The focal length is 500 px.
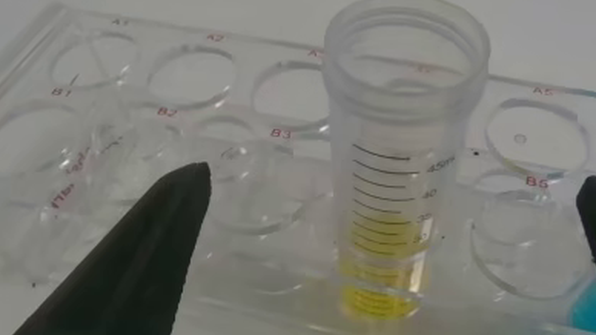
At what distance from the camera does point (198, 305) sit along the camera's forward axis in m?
0.192

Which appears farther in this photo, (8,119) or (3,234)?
(8,119)

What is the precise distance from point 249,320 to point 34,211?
4.38 inches

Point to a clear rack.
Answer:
(63,155)

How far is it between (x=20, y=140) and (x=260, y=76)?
4.71 inches

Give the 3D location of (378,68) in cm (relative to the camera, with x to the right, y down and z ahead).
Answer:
(1.6, -1.9, 9.7)

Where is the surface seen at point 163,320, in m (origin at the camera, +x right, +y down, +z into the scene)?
(-0.027, 0.031, 0.103)

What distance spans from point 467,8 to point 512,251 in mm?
180

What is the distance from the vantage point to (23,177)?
240 mm

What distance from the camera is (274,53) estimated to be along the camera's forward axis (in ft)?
0.921

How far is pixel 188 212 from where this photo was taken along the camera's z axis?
118 mm

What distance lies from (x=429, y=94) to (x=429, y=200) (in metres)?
0.030

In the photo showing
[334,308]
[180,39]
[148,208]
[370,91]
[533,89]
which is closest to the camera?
[370,91]

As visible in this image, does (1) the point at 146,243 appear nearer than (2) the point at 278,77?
Yes

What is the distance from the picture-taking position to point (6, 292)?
0.204 meters

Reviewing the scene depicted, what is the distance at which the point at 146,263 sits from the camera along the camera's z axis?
0.327 feet

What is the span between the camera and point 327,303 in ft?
0.606

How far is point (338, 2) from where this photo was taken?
1.005ft
